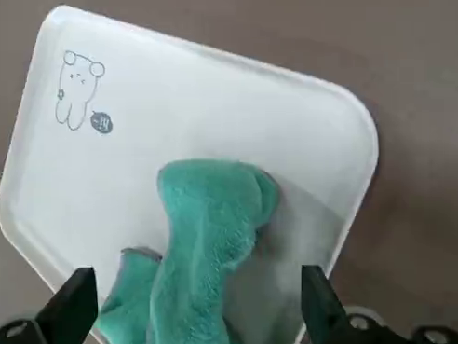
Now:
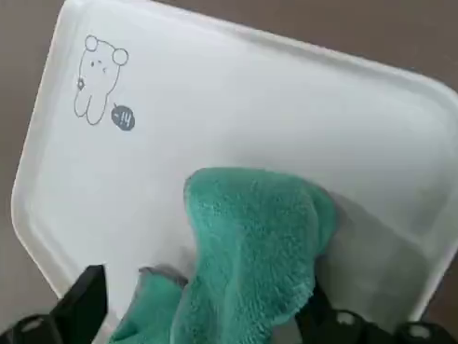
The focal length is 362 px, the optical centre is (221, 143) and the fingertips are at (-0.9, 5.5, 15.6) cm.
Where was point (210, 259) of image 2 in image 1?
[179, 234]
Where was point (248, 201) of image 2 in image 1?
[206, 182]
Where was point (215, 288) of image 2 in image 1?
[185, 255]
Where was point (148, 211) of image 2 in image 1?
[125, 200]
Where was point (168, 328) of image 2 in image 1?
[148, 295]
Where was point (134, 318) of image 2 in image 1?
[119, 293]
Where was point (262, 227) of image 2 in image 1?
[218, 202]
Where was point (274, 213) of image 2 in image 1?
[226, 190]
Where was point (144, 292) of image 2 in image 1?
[126, 270]
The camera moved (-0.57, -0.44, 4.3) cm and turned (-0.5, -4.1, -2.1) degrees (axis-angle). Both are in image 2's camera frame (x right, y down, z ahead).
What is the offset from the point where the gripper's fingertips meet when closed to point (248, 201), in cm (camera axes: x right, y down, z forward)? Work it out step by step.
Same point in image 1: (206, 182)
Lens distortion: small
Corrected for the turn = (206, 182) rotated by (0.5, 4.1, 2.1) degrees = (231, 179)
Shift in y = 179 - 201 = -22 px
Pixels from centre = 179 - 143 = 36 px
Depth = (focal length * move down - pixels from centre * move ahead) / shift = (362 * (-0.44) - 36 * 4.3) / (-22) = (-159.28 - 154.8) / (-22) = -314.08 / (-22) = 14.3 cm
Right of the camera = (x - centre x) * depth / focal length = (248 - 221) * 14.3 / 362 = 1.1 cm
Down from the camera = (y - centre y) * depth / focal length = (201 - 143) * 14.3 / 362 = 2.3 cm
From the fingertips = (right, down, depth) - fingertips = (1.1, 2.3, 14.3) - (-0.9, 5.5, 15.6) = (2.0, -3.2, -1.3) cm
If I closed now, would that point be between the fingertips? no
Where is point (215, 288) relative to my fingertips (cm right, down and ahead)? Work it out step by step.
Same point in image 1: (185, 255)
Lens distortion: small
Corrected for the turn = (185, 255) rotated by (0.5, 4.1, 2.1) degrees = (207, 250)
Shift in y = 250 - 288 = -38 px
Pixels from centre = 250 - 143 = 107 px
Depth = (focal length * move down - pixels from centre * move ahead) / shift = (362 * (-0.44) - 107 * 4.3) / (-38) = (-159.28 - 460.1) / (-38) = -619.38 / (-38) = 16.3 cm
Right of the camera = (x - centre x) * depth / focal length = (215 - 221) * 16.3 / 362 = -0.3 cm
Down from the camera = (y - centre y) * depth / focal length = (288 - 143) * 16.3 / 362 = 6.5 cm
From the fingertips = (right, down, depth) - fingertips = (-0.3, 6.5, 16.3) - (-0.9, 5.5, 15.6) = (0.6, 1.0, 0.7) cm
If I closed now, would that point be between the fingertips? maybe
